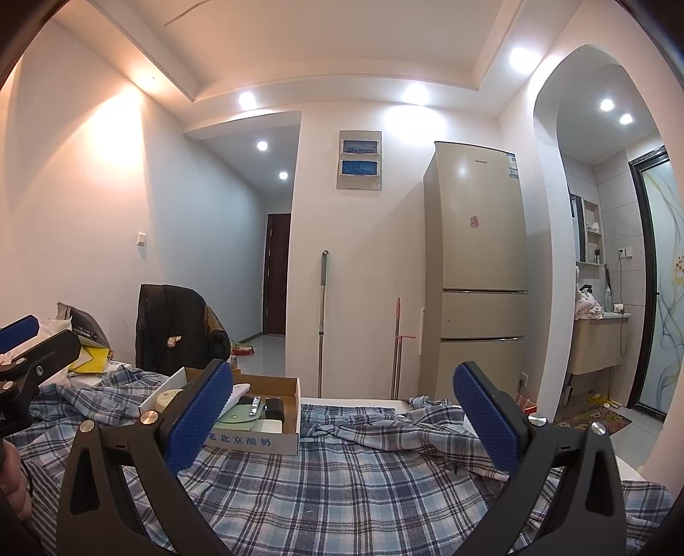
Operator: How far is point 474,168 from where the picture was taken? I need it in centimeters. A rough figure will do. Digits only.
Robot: 119
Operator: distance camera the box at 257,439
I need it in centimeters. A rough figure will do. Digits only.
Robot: 28
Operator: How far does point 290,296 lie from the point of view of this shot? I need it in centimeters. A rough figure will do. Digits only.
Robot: 179
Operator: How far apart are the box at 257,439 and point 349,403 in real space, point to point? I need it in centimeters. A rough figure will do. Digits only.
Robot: 23
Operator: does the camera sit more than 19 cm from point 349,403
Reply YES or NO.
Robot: YES
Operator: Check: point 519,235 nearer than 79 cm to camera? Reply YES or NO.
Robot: NO
